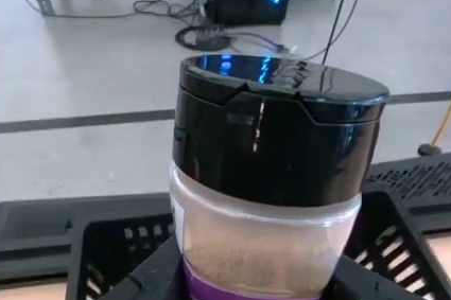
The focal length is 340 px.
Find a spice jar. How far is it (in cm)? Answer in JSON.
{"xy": [276, 129], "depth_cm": 6.1}
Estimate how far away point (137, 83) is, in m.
1.704
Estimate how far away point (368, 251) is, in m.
0.175
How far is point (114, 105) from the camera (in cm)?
159.4
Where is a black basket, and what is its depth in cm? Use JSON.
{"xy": [386, 246], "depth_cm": 16.6}
